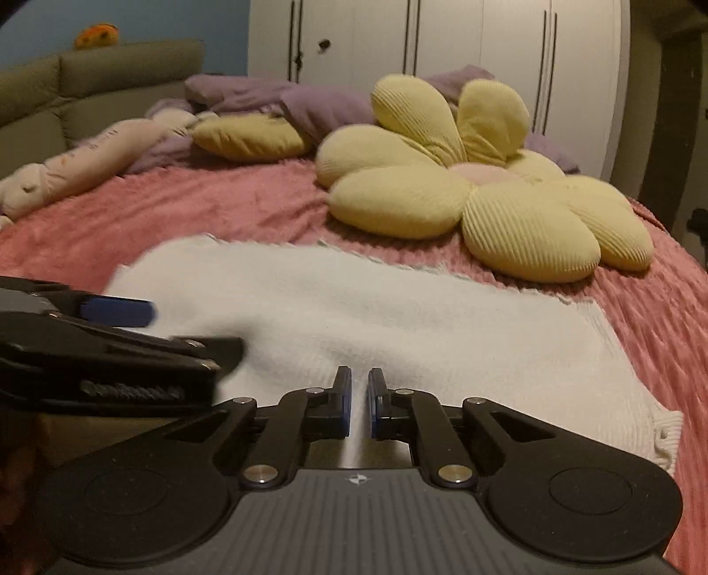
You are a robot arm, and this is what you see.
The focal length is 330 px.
Input: The spot at pixel <192, 187> or the spot at pixel <337, 230>, which one's closer?
Output: The spot at pixel <337, 230>
Input: Of the pale plush toy seen at <89, 163> and the spot at pixel <363, 19>, which is a longer way from the camera?
Output: The spot at pixel <363, 19>
Input: How far away from the viewer does the spot at pixel <479, 151> sit?
Output: 20.1 in
Input: please estimate depth for the spot at pixel <194, 68>
Output: 52.7 in
Input: How far is the spot at pixel <463, 354> from me, looking through this camera?
Output: 6.5 in
Input: depth of the spot at pixel <528, 260>
Output: 10.8 in
Input: Based on this photo, what's the distance between the pale plush toy seen at <89, 163> and the spot at pixel <194, 68>?
Output: 50.8 in
